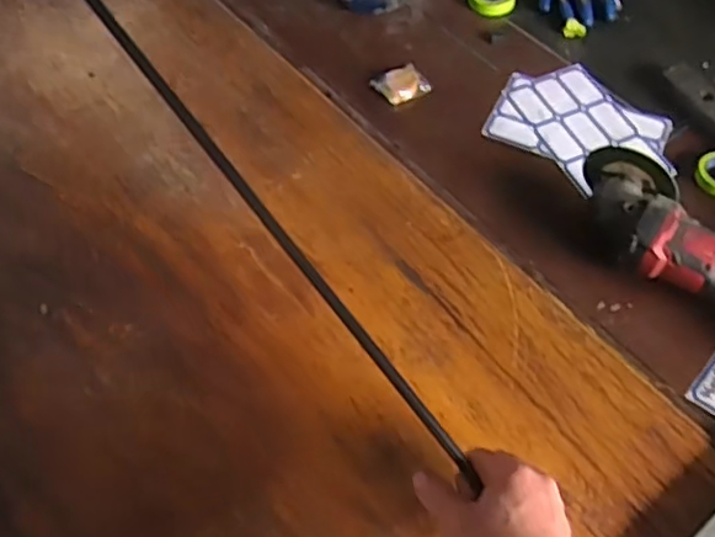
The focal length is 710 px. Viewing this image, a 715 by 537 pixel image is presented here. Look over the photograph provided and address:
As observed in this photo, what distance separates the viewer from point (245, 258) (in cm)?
79.4

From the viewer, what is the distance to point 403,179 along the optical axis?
83.8cm

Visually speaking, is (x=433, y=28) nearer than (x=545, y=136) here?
No

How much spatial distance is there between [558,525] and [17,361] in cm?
55.6

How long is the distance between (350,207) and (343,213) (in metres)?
0.01

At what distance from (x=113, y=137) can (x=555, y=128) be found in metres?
0.56

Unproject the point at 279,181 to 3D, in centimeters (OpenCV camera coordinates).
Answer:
(-9.3, -10.5, 85.6)

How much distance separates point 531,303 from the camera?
738 millimetres

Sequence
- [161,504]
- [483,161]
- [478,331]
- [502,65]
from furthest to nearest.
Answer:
[502,65], [483,161], [478,331], [161,504]

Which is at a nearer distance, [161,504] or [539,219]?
[161,504]

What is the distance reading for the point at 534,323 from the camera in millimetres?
724

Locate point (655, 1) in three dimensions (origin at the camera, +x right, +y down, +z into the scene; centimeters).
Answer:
(42.9, -38.4, 99.9)

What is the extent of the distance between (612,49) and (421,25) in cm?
26.9

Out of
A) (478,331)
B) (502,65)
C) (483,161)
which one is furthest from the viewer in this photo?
(502,65)

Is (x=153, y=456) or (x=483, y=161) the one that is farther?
(x=483, y=161)

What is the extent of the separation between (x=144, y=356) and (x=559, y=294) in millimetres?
440

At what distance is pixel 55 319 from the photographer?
770mm

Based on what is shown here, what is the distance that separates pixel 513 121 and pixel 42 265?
1.908 feet

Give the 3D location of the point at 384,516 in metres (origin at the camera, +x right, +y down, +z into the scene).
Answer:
(0.025, 0.225, 0.640)

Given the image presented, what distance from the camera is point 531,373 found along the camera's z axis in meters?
0.69

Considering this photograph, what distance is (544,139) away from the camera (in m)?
0.86

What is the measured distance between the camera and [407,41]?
0.98 m

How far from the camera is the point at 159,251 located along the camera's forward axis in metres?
0.81
